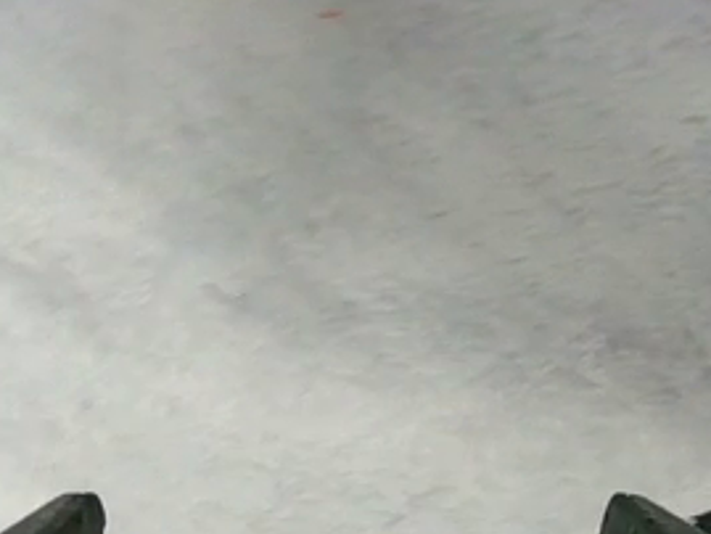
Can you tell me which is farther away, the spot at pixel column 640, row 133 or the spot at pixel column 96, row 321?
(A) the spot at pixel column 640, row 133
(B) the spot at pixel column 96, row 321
B
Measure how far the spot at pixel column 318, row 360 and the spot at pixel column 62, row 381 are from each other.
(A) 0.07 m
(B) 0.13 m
A
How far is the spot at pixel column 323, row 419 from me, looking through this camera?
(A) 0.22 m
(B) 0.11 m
A
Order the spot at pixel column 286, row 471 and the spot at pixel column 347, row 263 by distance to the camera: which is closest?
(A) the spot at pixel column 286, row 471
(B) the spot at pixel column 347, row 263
B
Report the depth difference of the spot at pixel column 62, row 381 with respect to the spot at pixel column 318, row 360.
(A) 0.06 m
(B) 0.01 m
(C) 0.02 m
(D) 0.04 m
D
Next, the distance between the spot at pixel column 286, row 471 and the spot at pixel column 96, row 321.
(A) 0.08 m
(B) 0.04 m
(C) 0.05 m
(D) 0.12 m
C
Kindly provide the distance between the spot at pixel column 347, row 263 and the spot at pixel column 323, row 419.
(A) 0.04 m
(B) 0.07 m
A
